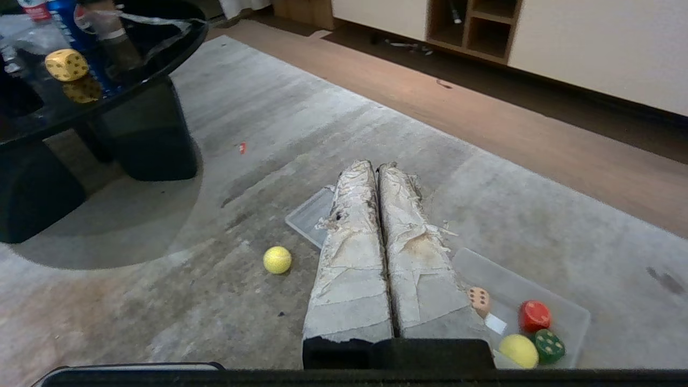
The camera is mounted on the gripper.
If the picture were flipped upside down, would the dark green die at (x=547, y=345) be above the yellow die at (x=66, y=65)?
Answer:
yes
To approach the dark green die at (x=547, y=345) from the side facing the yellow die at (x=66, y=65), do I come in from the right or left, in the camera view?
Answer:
left
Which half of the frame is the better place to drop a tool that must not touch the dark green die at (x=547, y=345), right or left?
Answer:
left
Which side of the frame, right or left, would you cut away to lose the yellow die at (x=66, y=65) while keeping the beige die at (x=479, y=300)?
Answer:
left
